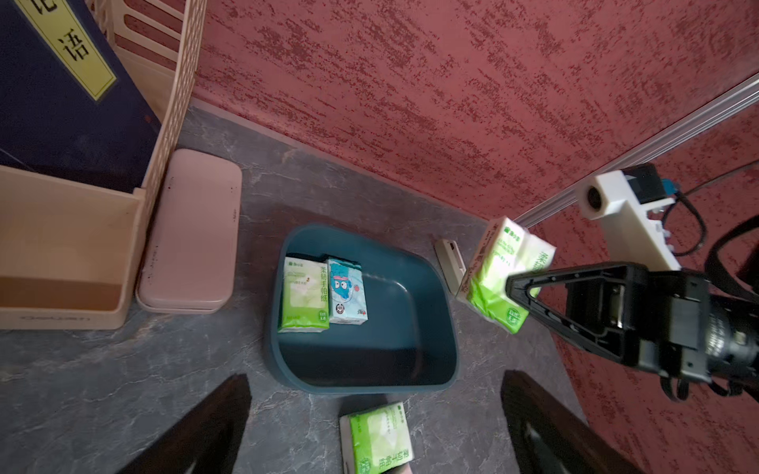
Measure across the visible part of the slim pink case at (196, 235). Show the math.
Physical size ≈ 16.3 cm
Edge pixels: (178, 313), (215, 156)
Apparent size = √((215 − 178)² + (313 − 156)²) = 161 px
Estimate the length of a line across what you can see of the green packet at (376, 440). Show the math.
Physical size ≈ 7.5 cm
Edge pixels: (342, 448), (409, 433)
Apparent size = √((409 − 342)² + (448 − 433)²) = 69 px
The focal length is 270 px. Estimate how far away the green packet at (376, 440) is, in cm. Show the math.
Depth = focal length × physical size / apparent size = 270 × 7.5 / 69 = 29.3 cm
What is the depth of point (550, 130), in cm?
55.3
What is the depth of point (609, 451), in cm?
6.0
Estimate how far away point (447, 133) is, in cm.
51.6
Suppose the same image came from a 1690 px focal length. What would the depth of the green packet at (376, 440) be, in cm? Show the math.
Depth = focal length × physical size / apparent size = 1690 × 7.5 / 69 = 183.7 cm
